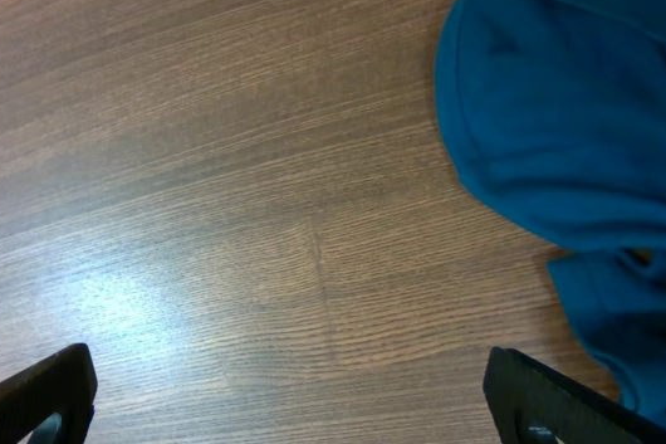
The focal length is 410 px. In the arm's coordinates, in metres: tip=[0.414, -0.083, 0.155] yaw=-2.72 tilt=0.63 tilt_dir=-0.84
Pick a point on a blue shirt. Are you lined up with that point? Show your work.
Blue shirt: pixel (569, 72)
Going straight down, the gripper lands at: (356, 315)
Error right in the picture ≈ 0.124 m
Error up in the picture ≈ 0.138 m
Picture right, in the arm's axes = (cos(yaw), sin(yaw)) = (cos(-2.72), sin(-2.72)) = (-0.912, -0.409)
Picture up, in the arm's axes = (-sin(yaw), cos(yaw)) = (0.409, -0.912)
Move = error right × picture right + error up × picture up = 0.124 × (-0.912, -0.409) + 0.138 × (0.409, -0.912) = (-0.057, -0.177) m
New position = tip + move = (0.414, -0.083) + (-0.057, -0.177) = (0.357, -0.260) m
Length of the move = √((-0.057)² + (-0.177)²) = 0.186 m
Lined up (within 0.02 m)? 0.186 ≥ 0.02, so no
